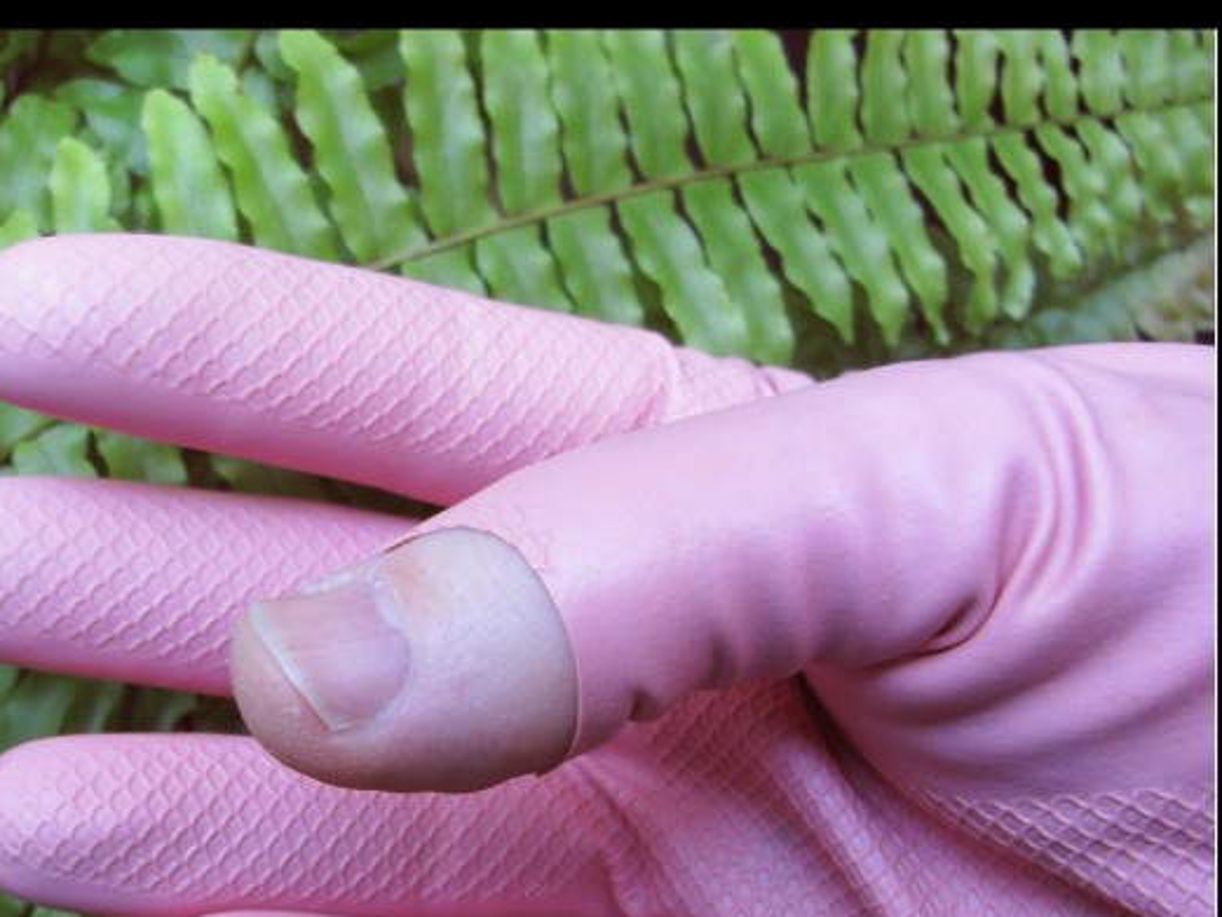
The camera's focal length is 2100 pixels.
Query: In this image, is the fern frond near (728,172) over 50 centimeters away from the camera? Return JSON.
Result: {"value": false}
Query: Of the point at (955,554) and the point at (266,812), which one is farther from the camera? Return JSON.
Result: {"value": "point at (266,812)"}
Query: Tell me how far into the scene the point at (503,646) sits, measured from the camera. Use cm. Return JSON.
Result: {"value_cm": 20.7}
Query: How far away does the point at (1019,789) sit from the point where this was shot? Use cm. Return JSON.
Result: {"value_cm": 23.7}
